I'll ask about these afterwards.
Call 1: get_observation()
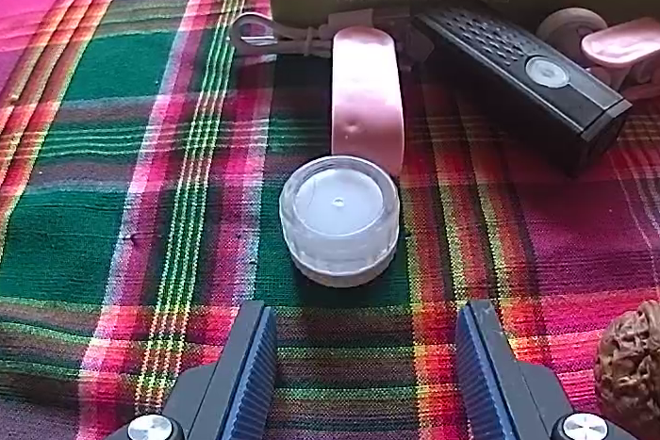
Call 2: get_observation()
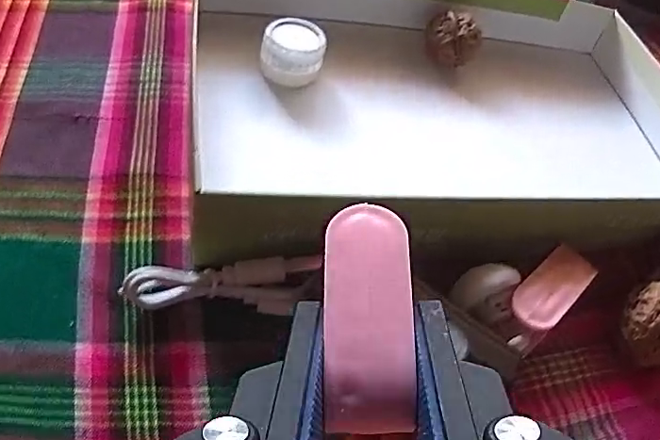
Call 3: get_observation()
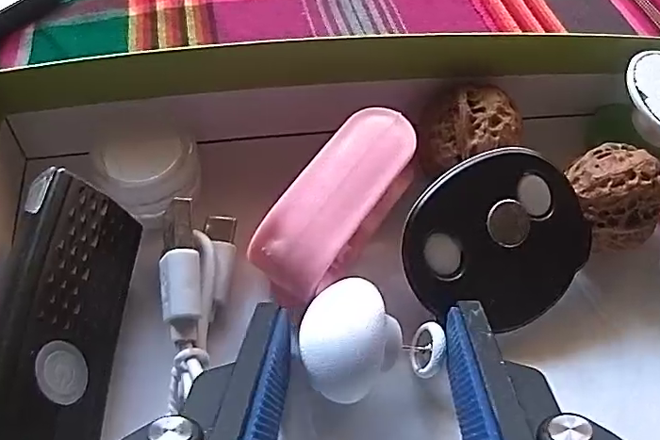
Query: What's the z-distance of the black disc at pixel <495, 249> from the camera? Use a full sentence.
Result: The black disc at pixel <495, 249> appears at a camera distance of 5.1 inches.
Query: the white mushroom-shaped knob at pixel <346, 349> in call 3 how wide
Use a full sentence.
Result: The true width of the white mushroom-shaped knob at pixel <346, 349> in call 3 is 0.8 inches.
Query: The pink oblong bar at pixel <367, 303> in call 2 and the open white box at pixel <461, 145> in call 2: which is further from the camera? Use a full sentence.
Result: Of the pink oblong bar at pixel <367, 303> in call 2 and the open white box at pixel <461, 145> in call 2, the one with the larger depth is the open white box.
